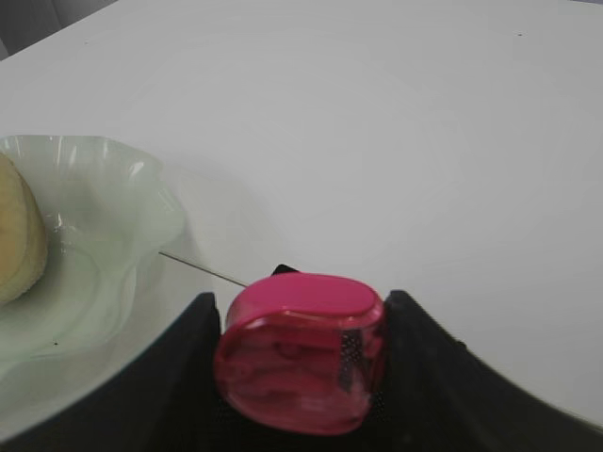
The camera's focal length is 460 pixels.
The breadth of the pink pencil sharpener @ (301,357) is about 3.7 cm.
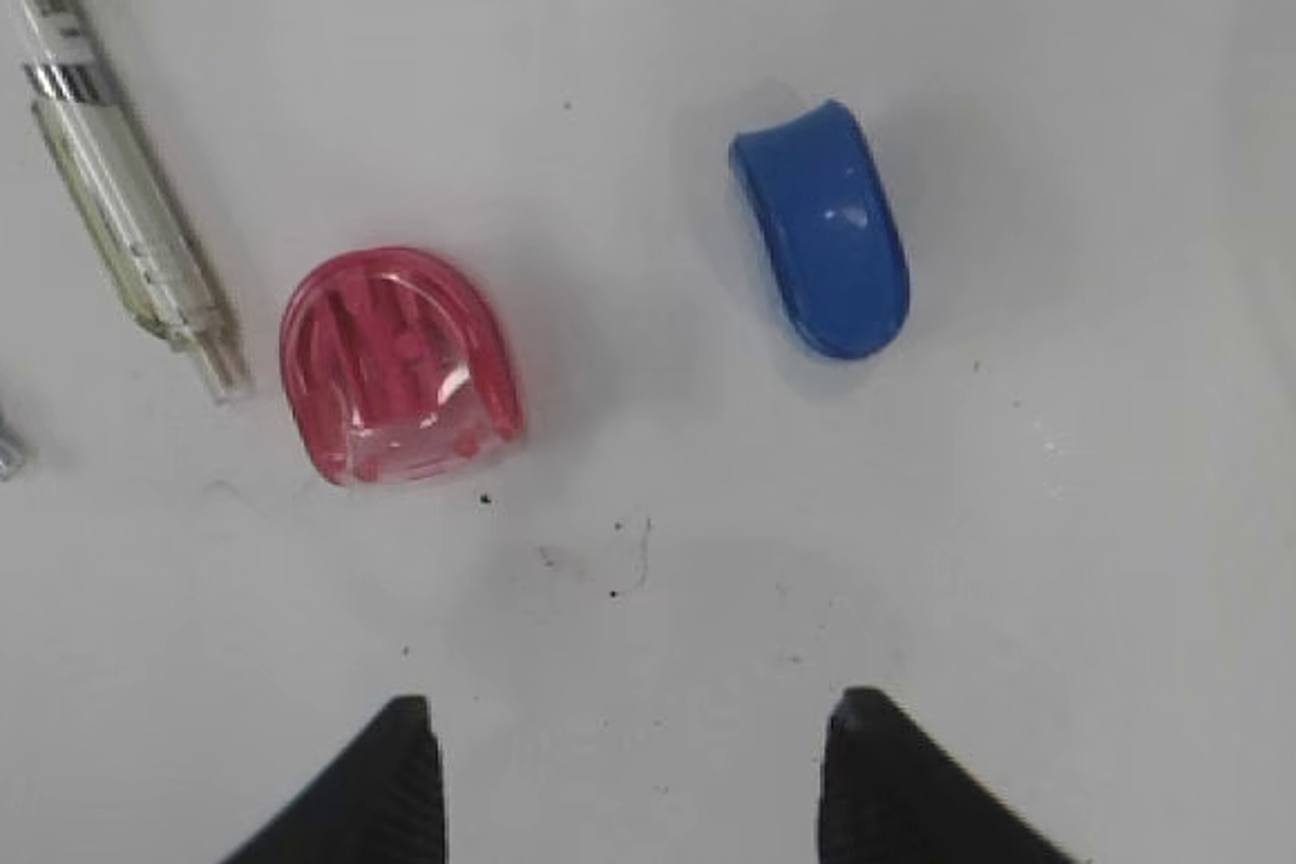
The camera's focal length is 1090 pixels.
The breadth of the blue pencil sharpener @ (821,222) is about 1.9 cm.
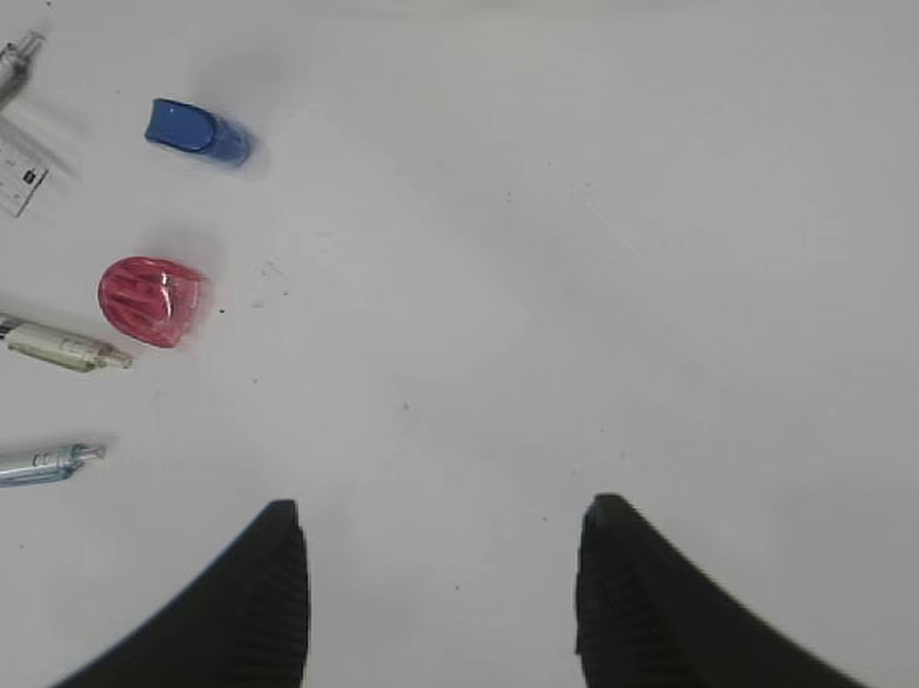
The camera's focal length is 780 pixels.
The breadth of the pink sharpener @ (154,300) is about 4.4 cm.
